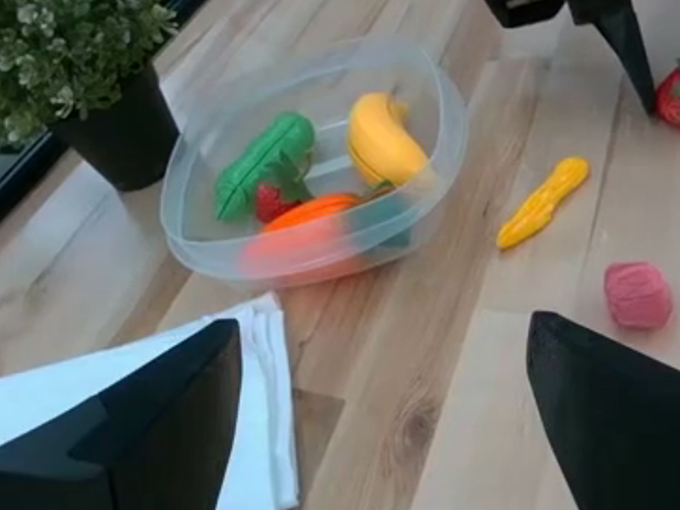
Would a 4.4in forward shift leave the gripper's fingertips beyond the red strawberry at 270,205? Answer yes or no. no
With the gripper not moving, is it right or left that the yellow banana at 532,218 must go in the image to align with it? left
Seen from the wrist camera, is moving the red strawberry at 270,205 toward the yellow banana a move to the right or to the left? right
